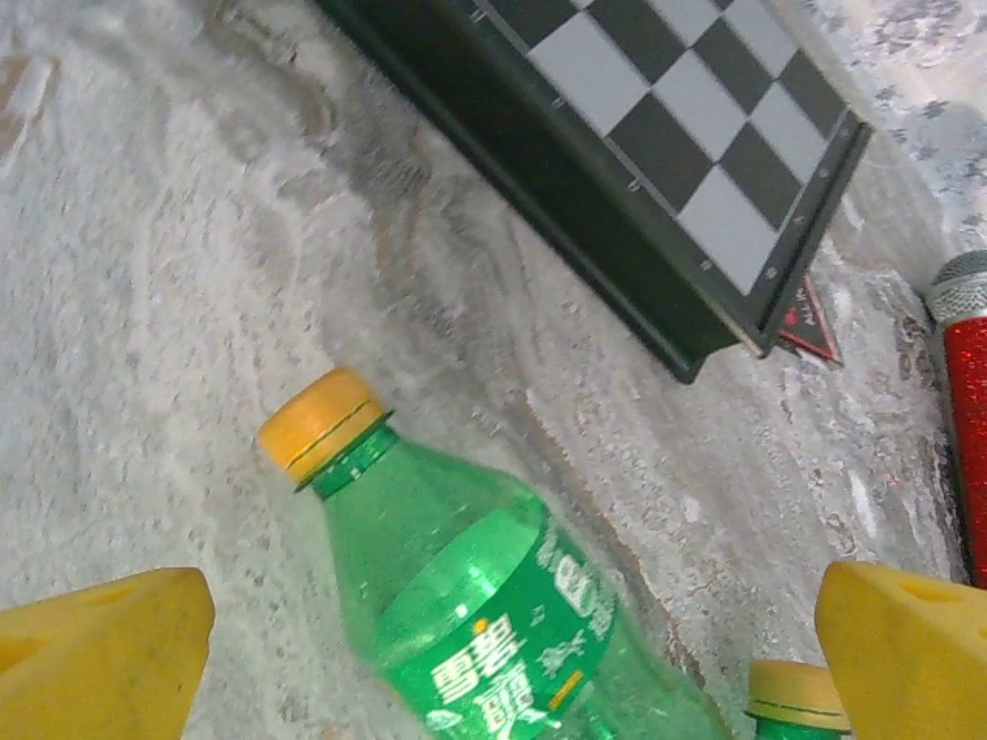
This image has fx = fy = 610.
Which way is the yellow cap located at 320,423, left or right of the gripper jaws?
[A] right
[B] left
[B]

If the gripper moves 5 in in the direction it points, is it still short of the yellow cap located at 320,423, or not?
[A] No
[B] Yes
[A]

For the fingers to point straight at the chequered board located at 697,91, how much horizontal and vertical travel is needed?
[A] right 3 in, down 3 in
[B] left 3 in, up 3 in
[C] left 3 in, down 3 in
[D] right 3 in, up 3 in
[D]

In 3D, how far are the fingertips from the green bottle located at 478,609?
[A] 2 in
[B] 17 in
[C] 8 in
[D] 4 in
[A]

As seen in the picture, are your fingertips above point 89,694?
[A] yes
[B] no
[A]

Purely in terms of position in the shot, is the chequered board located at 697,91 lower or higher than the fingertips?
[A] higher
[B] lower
[A]

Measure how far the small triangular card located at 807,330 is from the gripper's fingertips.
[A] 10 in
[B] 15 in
[A]

